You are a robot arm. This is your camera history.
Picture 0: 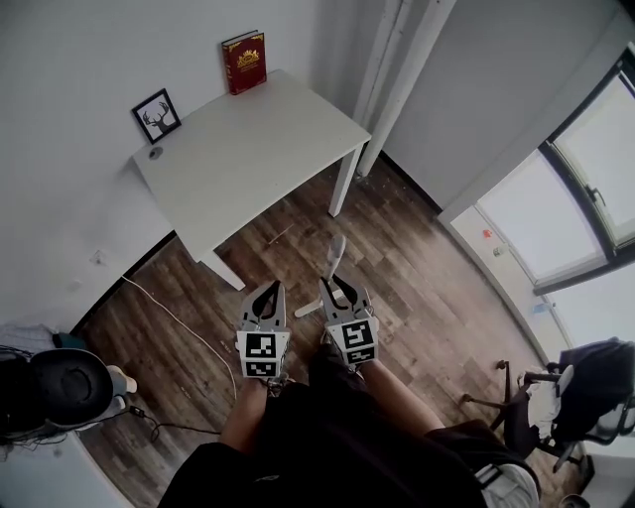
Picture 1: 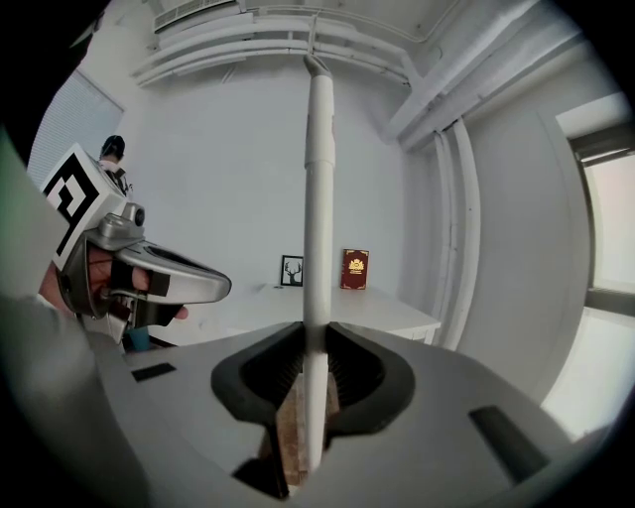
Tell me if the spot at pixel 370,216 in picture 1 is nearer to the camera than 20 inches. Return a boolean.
False
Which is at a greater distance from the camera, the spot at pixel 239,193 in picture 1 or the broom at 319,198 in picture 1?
The spot at pixel 239,193 in picture 1.
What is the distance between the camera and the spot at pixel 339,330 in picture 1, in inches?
3.7 inches.
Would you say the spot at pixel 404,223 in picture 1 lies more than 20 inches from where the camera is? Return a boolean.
True
